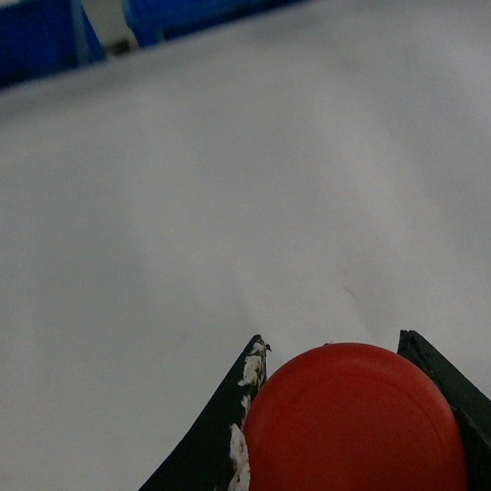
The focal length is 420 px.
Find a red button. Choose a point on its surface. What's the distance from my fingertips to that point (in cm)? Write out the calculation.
Where the fingertips would meet: pixel (335, 348), depth ≈ 10.0 cm
Red button: pixel (349, 416), depth ≈ 6.6 cm
Ahead = object depth − fingertip depth = 6.6 − 10.0 = -3.4 cm
Right of the fingertips ≈ -0.1 cm
Down from the fingertips ≈ 0.3 cm
Total distance = √(ahead² + right² + down²) = √((-3.4)² + (-0.1)² + 0.3²) = 3.4 cm
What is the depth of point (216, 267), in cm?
22.5
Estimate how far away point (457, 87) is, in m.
0.279
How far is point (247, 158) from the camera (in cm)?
26.1
